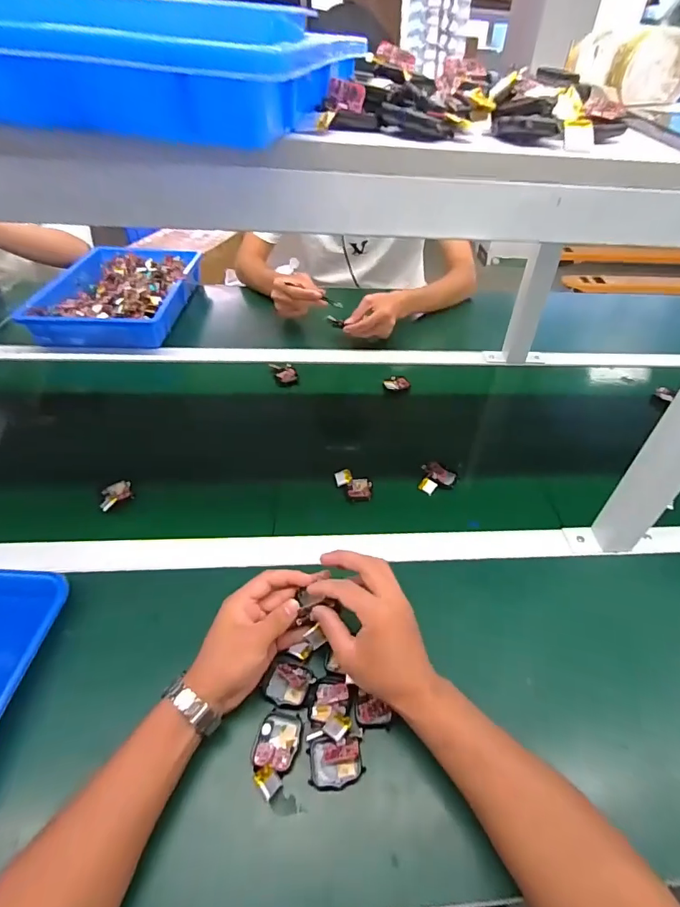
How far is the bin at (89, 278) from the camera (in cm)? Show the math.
Endpoints: (20, 305), (184, 310)
True size ≈ 34.5 cm
Size in the image = √((184 − 20)² + (310 − 305)²) = 164 px
Focal length ≈ 440 px
Distance = focal length × true size / size in the image = 440 × 34.5 / 164 = 92.6 cm
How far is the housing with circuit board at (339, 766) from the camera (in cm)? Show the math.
Endpoints: (309, 763), (362, 763)
True size ≈ 4.6 cm
Size in the image = 362 − 309 = 53 px
Distance = focal length × true size / size in the image = 440 × 4.6 / 53 = 38.2 cm
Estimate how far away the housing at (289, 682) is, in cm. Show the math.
Endpoints: (264, 681), (315, 681)
True size ≈ 4.9 cm
Size in the image = 315 − 264 = 51 px
Distance = focal length × true size / size in the image = 440 × 4.9 / 51 = 42.3 cm
